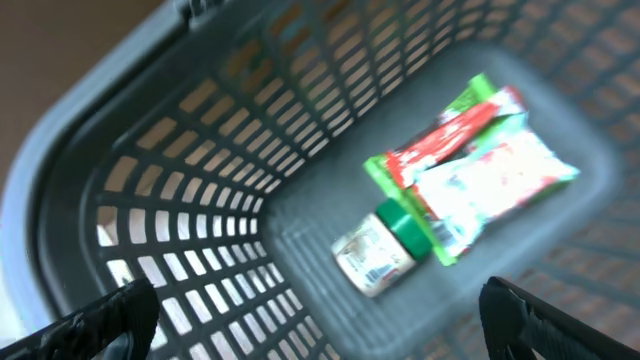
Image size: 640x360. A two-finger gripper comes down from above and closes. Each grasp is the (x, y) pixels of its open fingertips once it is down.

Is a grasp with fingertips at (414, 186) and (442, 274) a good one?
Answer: No

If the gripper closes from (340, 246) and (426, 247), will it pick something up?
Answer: No

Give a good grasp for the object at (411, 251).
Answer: [[355, 214], [411, 281]]

